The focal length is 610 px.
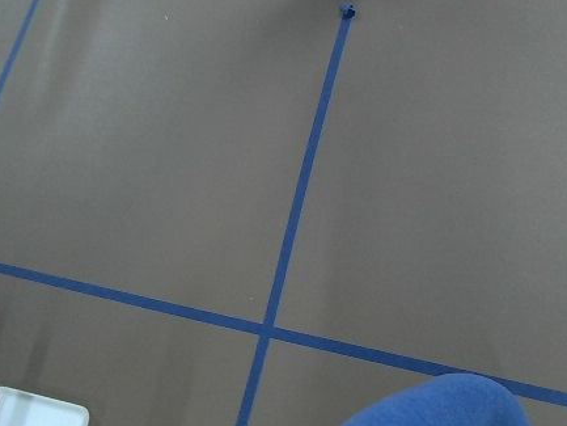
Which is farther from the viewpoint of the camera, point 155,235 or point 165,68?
point 165,68

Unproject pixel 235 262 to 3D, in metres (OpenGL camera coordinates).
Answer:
(-0.044, -0.046, -0.556)

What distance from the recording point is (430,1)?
587 mm

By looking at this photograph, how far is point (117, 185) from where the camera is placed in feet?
2.06

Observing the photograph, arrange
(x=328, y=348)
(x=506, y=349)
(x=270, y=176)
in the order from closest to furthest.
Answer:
(x=506, y=349) → (x=328, y=348) → (x=270, y=176)

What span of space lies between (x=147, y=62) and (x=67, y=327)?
292 millimetres

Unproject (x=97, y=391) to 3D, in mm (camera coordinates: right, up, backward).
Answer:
(-169, -163, -554)

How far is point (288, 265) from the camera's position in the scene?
0.54 m

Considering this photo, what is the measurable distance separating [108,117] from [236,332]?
11.23 inches

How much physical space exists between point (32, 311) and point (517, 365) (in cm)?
45.5

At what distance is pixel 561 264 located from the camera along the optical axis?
467 millimetres

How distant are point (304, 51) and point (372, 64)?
74mm

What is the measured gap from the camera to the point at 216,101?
0.62 m

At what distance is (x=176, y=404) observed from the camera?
0.53 meters

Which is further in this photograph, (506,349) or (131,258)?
(131,258)

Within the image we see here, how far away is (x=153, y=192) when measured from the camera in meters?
0.61

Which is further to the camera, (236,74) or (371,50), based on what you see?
(236,74)

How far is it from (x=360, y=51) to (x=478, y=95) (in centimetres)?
12.4

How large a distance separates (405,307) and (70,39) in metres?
0.50

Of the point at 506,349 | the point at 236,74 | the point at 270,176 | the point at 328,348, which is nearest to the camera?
the point at 506,349

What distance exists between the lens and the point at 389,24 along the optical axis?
1.944ft

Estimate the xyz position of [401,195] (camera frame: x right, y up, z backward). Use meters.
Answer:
(0.103, 0.015, -0.528)

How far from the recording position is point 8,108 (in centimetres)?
71.2
